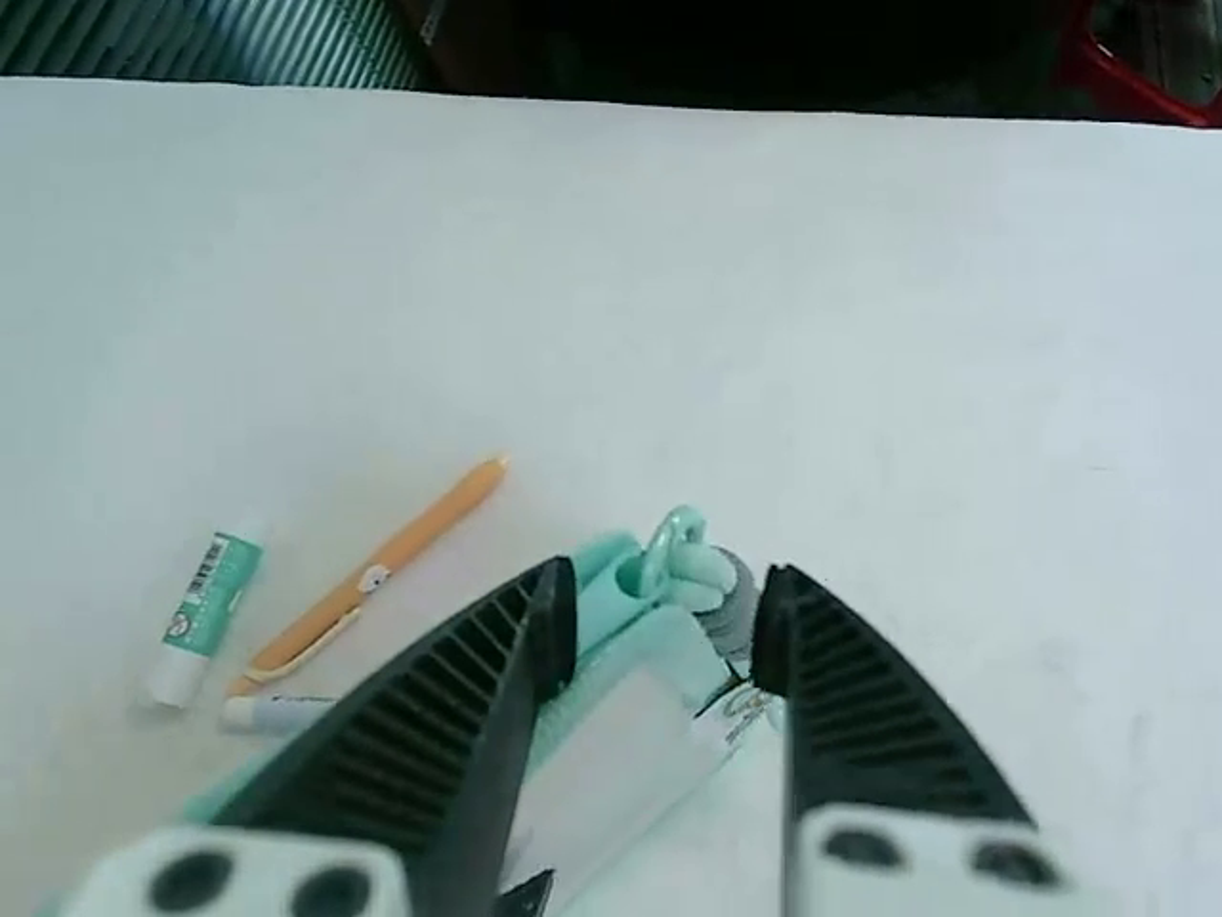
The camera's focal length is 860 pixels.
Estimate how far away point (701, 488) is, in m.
0.356
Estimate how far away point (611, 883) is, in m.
0.304
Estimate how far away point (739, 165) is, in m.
0.416
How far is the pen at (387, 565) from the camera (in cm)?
33.8
